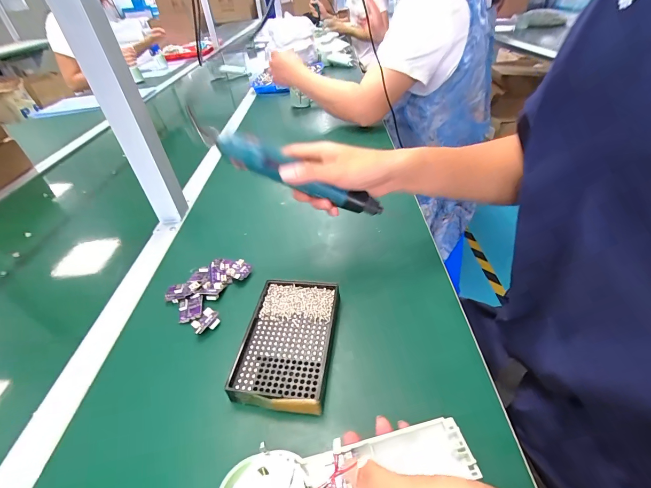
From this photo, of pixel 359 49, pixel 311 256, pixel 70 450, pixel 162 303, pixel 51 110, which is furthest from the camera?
pixel 359 49

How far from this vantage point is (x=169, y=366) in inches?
13.32

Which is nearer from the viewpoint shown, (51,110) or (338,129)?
(338,129)

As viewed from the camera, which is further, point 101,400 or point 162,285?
point 162,285

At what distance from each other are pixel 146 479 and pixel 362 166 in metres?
0.37

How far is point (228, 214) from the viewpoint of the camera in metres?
0.50

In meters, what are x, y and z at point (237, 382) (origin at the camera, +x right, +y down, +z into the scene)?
(-0.083, 0.131, 0.297)

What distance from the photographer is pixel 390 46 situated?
70.7 cm

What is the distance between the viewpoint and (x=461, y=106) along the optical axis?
810 millimetres

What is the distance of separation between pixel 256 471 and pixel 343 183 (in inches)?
10.70

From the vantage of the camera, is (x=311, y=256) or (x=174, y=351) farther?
(x=311, y=256)

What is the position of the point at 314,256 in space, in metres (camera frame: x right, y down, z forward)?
(-0.016, 0.018, 0.470)

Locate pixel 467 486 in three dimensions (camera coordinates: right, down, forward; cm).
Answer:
(7.9, 13.6, 17.5)

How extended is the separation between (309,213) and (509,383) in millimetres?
340

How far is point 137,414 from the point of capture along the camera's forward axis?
0.31 meters

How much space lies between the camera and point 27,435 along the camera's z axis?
28.2cm

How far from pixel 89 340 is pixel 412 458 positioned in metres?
0.35

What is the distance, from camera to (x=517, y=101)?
1.63 meters

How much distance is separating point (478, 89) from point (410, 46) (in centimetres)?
23.8

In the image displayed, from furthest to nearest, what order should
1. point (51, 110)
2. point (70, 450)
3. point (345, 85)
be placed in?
point (51, 110) → point (345, 85) → point (70, 450)

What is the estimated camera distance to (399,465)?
0.23 meters

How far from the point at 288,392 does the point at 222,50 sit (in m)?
2.06

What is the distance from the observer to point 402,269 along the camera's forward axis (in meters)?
0.41
